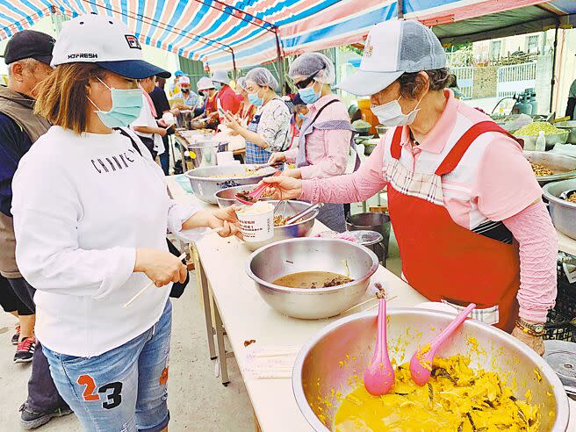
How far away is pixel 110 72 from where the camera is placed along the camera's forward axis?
4.13ft

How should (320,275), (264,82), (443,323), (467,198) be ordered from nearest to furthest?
(443,323)
(467,198)
(320,275)
(264,82)

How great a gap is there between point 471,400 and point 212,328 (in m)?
2.33

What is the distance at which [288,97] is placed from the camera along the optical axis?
5000 mm

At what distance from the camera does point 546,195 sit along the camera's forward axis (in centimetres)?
190

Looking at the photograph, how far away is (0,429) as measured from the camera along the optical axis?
2.46 m

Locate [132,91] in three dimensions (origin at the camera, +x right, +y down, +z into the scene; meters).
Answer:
(-0.53, -0.42, 1.32)

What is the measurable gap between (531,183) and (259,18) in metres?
6.37

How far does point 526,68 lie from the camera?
13156 millimetres

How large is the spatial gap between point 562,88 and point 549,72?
154cm

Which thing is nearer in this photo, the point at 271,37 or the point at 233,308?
the point at 233,308

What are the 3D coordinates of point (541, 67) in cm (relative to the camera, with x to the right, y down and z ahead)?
(605, -355, 933)

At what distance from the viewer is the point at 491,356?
3.32ft

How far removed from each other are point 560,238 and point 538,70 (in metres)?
9.83

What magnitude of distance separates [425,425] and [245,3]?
6.91 metres

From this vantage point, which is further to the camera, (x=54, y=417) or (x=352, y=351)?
(x=54, y=417)

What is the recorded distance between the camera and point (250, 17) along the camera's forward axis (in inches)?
271

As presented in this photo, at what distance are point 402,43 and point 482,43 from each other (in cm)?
1921

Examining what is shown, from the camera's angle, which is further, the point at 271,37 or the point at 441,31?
the point at 271,37

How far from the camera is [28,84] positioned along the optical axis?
2.08m

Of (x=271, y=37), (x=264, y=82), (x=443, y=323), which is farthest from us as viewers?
(x=271, y=37)

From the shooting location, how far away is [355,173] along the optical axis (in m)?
1.98

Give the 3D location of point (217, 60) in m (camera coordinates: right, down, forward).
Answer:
(-2.22, -4.89, 12.25)
